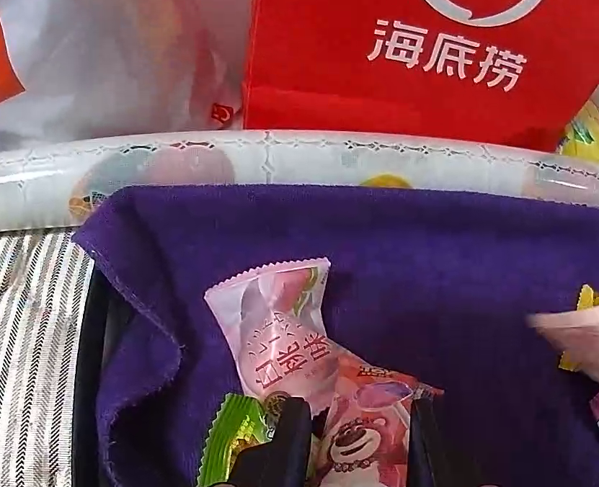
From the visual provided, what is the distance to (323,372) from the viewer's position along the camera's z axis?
156mm

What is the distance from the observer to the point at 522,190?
0.236m

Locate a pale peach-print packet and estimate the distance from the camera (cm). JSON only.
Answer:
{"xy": [280, 328], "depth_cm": 16.4}

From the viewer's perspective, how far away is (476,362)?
0.193 m

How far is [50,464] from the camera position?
143mm

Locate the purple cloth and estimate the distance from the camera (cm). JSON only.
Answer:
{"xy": [424, 271], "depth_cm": 22.4}

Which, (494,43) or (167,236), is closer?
(167,236)

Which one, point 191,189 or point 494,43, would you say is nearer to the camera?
point 191,189

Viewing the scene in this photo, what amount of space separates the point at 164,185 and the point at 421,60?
15.7 centimetres

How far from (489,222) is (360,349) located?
0.354ft

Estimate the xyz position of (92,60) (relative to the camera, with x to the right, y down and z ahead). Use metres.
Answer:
(-0.103, -0.091, 0.188)

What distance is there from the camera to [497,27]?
0.707ft

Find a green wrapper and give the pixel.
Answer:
(233, 440)

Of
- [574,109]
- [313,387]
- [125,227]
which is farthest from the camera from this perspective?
[574,109]

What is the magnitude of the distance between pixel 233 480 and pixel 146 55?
210 mm

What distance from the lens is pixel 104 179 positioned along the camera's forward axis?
196 mm

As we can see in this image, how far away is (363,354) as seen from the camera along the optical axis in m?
0.190

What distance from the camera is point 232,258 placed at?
20.7 cm

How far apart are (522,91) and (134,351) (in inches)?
10.23

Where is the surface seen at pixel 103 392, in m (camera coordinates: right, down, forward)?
(-0.068, 0.048, 0.135)
